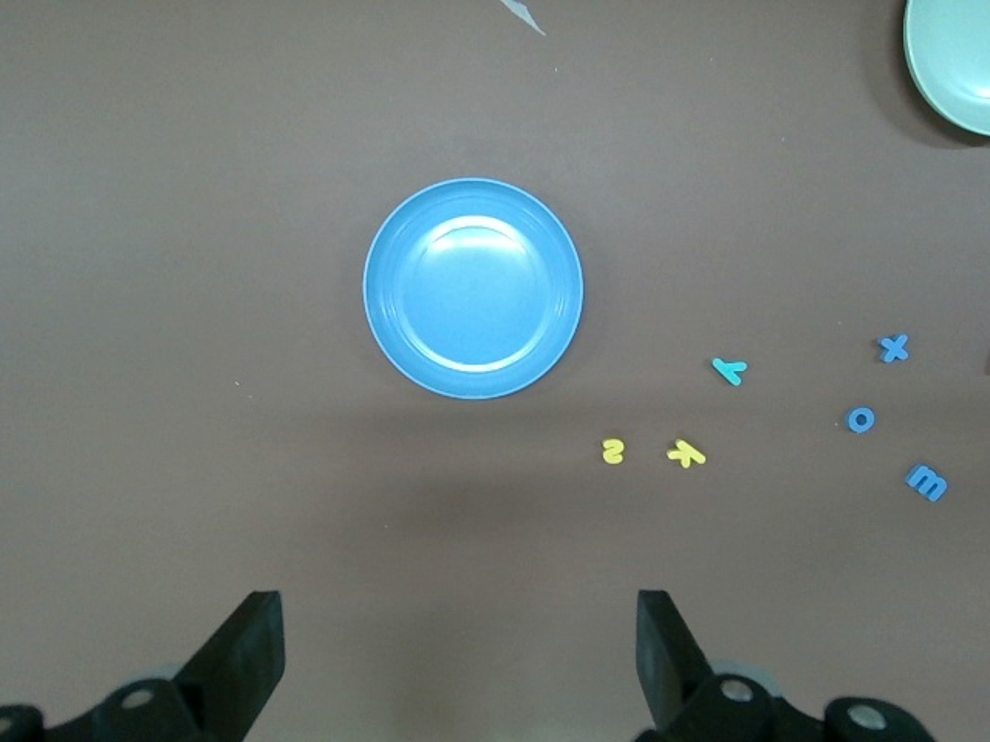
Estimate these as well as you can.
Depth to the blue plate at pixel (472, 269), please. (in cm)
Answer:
55.3 cm
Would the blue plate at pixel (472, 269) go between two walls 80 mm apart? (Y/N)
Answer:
N
